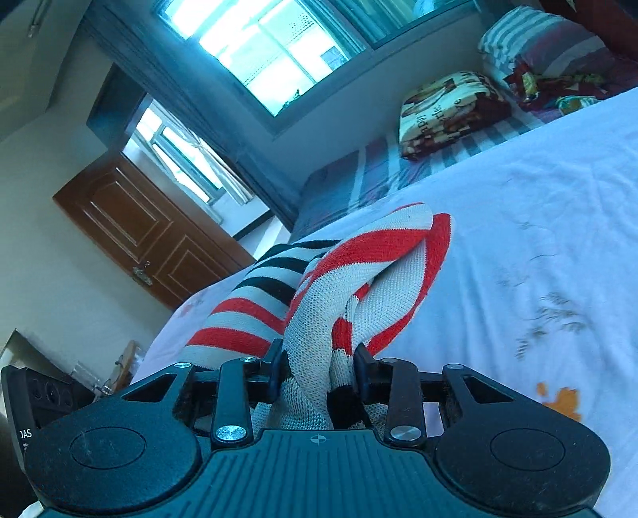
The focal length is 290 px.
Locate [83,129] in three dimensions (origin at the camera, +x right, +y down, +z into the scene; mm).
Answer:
(-2157, -1351, 1851)

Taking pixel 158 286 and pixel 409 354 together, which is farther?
pixel 158 286

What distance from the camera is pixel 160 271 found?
216.3cm

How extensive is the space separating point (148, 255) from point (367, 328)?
2422mm

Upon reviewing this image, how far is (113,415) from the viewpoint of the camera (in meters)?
0.053

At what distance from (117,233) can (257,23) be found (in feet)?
6.149

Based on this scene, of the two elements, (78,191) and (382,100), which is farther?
(78,191)

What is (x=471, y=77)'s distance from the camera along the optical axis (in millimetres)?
969

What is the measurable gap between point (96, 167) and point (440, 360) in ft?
8.883

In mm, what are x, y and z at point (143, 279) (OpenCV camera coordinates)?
(-1347, 27, 2041)

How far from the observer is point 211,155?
11.832 feet

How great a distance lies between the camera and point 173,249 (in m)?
2.291

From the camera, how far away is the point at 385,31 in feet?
4.393

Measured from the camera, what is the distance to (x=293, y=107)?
170.2 cm

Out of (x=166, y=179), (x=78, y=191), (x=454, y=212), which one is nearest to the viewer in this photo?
(x=454, y=212)

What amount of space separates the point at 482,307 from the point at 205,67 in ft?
6.973

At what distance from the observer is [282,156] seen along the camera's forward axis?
6.265 feet

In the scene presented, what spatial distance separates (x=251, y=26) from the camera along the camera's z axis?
1.476m

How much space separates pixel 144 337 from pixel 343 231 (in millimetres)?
2116

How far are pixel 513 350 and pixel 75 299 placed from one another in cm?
239.6

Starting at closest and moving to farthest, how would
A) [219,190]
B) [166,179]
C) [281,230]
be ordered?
1. [166,179]
2. [281,230]
3. [219,190]

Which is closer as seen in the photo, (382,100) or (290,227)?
(382,100)

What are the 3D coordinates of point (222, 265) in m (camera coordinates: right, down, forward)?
(-0.862, -0.096, 2.624)
